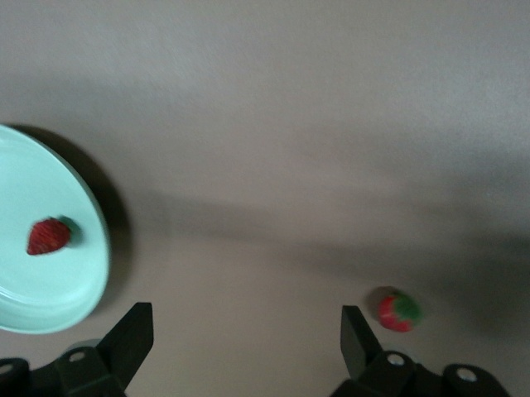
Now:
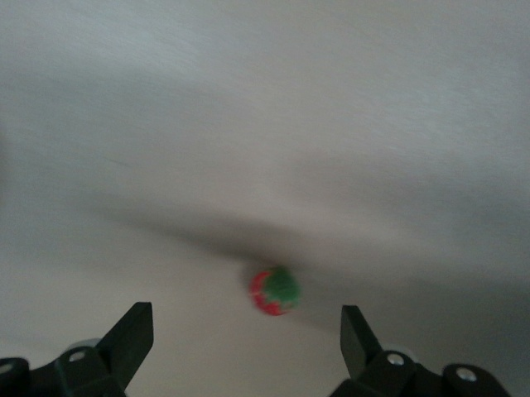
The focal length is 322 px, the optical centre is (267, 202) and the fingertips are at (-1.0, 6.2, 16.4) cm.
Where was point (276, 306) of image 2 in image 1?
[405, 324]
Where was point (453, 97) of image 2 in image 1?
out of view
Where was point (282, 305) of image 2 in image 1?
[410, 323]
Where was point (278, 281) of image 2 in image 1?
[404, 303]
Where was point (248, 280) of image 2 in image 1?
[376, 304]
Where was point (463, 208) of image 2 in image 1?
out of view
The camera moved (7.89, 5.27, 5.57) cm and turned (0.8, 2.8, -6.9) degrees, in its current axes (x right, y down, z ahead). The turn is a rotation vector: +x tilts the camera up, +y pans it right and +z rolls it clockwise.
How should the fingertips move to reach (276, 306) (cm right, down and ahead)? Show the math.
Match in image 1: (405, 324)
Lens distortion: small
Corrected for the turn = (405, 324) rotated by (-0.8, -2.8, 6.9) degrees = (372, 341)
Disparity in x = 372 - 276 = 96 px
Pixels from centre = 372 - 267 = 105 px
Depth = (focal length * move right - pixels from centre * move ahead) / disparity = (322 * 7.89 - 105 * 5.57) / 96 = (2540.58 - 584.85) / 96 = 1955.73 / 96 = 20.4 cm
Right of the camera = (x - centre x) * depth / focal length = (276 - 267) * 20.4 / 322 = 0.6 cm
Down from the camera = (y - centre y) * depth / focal length = (306 - 202) * 20.4 / 322 = 6.6 cm
Offset = (right, down, depth) - fingertips = (0.6, 6.6, 20.4) - (-1.0, 6.2, 16.4) = (1.6, 0.4, 4.0) cm
Between the fingers? no
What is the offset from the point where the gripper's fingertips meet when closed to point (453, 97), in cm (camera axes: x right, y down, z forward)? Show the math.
Match in image 1: out of view, so can't triangulate
Depth ~ 18.4 cm
Right of the camera = (x - centre x) * depth / focal length = (453 - 267) * 18.4 / 322 = 10.6 cm
Down from the camera = (y - centre y) * depth / focal length = (97 - 202) * 18.4 / 322 = -6.0 cm
Offset = (right, down, depth) - fingertips = (10.6, -6.0, 18.4) - (-1.0, 6.2, 16.4) = (11.6, -12.2, 2.0) cm
Between the fingers? no
